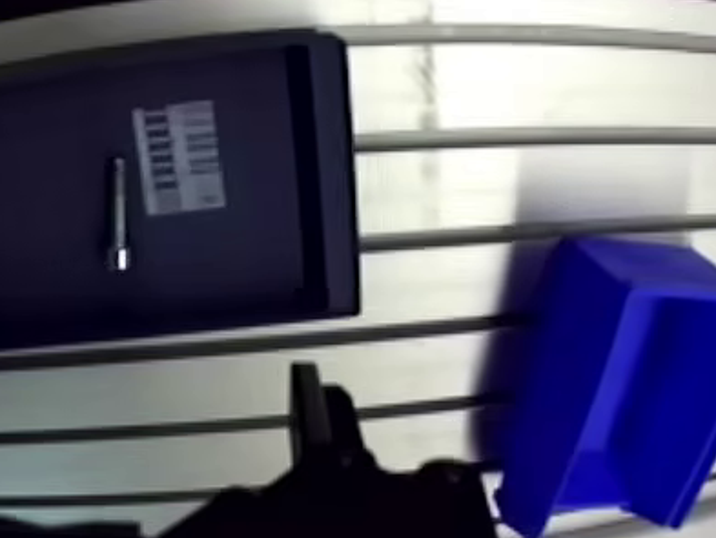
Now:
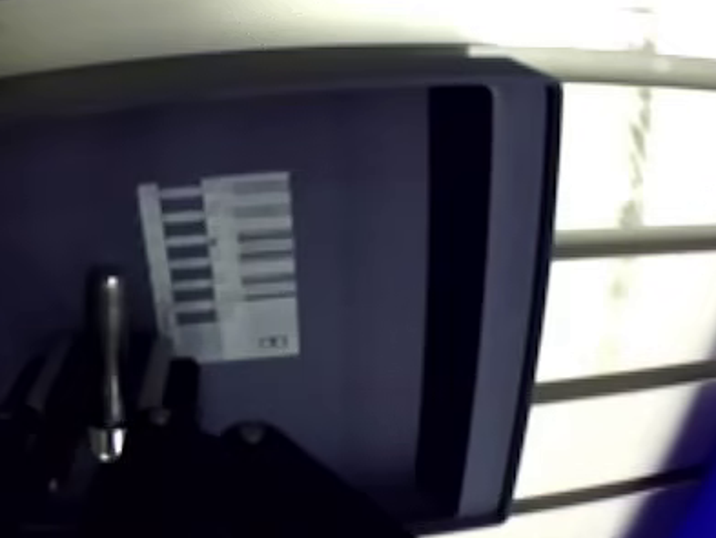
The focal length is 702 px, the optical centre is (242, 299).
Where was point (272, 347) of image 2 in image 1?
[209, 202]
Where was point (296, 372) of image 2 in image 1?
[224, 218]
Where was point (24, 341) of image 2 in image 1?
[66, 204]
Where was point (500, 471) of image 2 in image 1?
[349, 276]
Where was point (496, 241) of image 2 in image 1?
[321, 127]
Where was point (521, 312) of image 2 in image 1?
[343, 169]
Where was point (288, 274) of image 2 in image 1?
[215, 158]
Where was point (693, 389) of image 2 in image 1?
[507, 246]
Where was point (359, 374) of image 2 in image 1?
[262, 221]
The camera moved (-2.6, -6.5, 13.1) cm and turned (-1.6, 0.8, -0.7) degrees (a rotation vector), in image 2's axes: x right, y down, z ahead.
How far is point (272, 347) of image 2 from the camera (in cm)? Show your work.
Match in image 1: (209, 202)
Lens distortion: small
Corrected for the turn = (209, 202) rotated by (1.6, -0.8, 0.7) degrees = (200, 181)
Shift in y = 181 - 347 = -166 px
Pixels from centre = 181 - 299 = -118 px
Depth = (focal length * move down - pixels from centre * move ahead) / shift = (702 * (-6.5) - (-118) * 13.1) / (-166) = (-4563 - (-1545.8)) / (-166) = -3017.2 / (-166) = 18.2 cm
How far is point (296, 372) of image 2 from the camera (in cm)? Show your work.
Match in image 1: (224, 218)
Lens distortion: small
Corrected for the turn = (224, 218) rotated by (1.6, -0.8, 0.7) degrees = (215, 198)
Shift in y = 198 - 372 = -174 px
Pixels from centre = 198 - 299 = -101 px
Depth = (focal length * move down - pixels from centre * move ahead) / shift = (702 * (-6.5) - (-101) * 13.1) / (-174) = (-4563 - (-1323.1)) / (-174) = -3239.9 / (-174) = 18.6 cm
